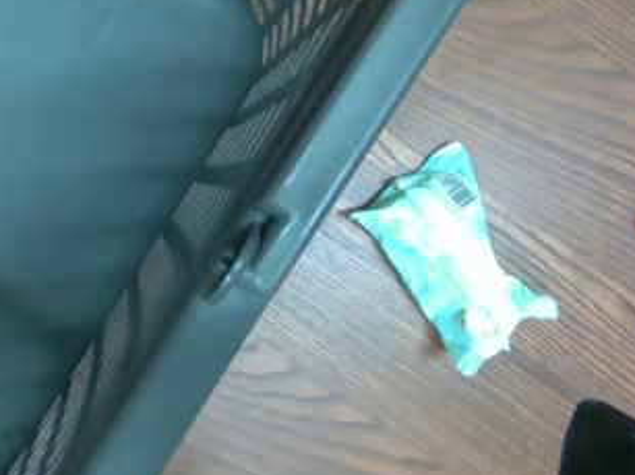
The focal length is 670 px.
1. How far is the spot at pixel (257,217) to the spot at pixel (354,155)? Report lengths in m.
0.027 m
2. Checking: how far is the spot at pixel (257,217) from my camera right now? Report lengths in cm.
15.9 cm
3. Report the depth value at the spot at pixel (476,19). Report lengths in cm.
45.9 cm
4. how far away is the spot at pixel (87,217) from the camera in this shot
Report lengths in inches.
15.7 in
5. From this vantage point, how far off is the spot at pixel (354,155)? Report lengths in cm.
16.0 cm
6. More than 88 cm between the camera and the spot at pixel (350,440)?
No
